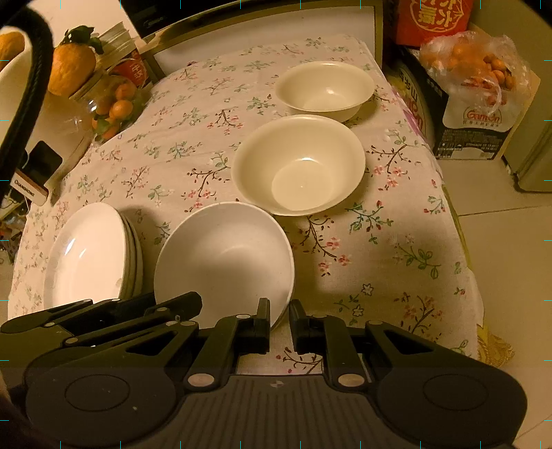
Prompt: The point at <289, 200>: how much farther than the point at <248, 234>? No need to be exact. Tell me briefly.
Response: Estimated 2 in.

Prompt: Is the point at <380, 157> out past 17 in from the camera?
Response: No.

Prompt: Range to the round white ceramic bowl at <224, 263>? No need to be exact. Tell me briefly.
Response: 7 in from the camera.

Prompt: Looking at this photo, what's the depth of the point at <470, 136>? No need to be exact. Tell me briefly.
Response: 18 in, roughly.

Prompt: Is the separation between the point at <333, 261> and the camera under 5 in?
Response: No.

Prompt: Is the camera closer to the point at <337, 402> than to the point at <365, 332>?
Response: Yes.

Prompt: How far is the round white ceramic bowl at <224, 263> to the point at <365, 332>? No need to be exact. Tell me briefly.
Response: 5 in

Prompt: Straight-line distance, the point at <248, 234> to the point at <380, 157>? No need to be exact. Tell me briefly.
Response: Just about 6 in.

